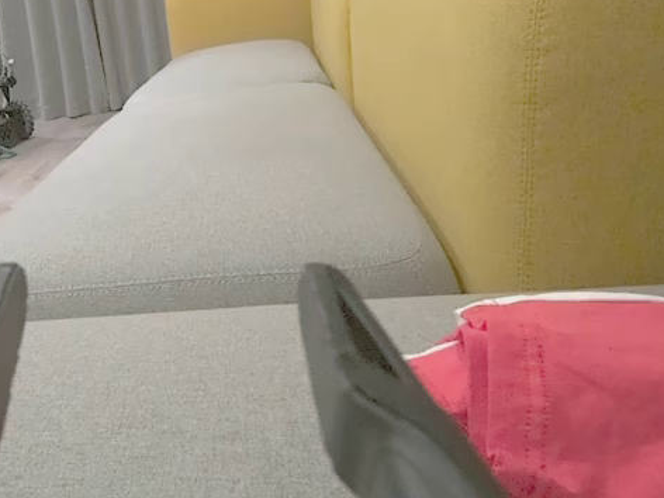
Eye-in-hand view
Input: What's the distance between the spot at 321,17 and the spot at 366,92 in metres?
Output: 0.981
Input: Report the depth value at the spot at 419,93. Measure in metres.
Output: 0.912
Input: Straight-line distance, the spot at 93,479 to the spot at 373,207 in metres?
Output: 0.532
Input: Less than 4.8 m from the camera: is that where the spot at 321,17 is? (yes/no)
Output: yes
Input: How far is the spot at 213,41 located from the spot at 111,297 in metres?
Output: 2.342
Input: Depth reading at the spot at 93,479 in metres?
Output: 0.329
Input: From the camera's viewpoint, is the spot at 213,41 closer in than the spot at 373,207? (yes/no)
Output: no
